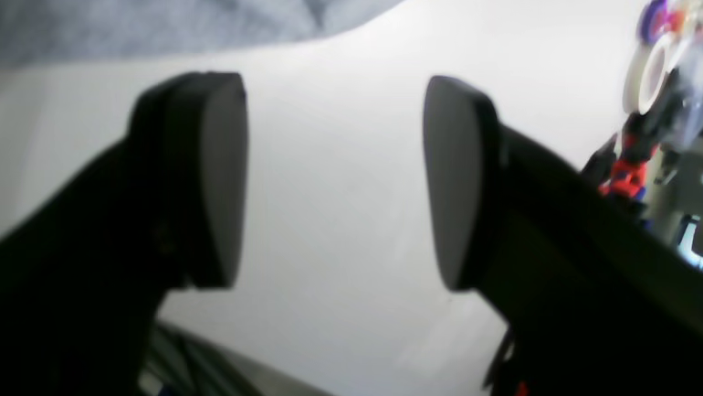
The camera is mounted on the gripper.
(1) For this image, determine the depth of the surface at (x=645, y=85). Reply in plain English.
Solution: About 69.9cm.
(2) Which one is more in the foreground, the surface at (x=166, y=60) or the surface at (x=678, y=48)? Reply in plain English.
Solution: The nearer one is the surface at (x=166, y=60).
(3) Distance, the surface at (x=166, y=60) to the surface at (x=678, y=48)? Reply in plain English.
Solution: About 81.9cm apart.
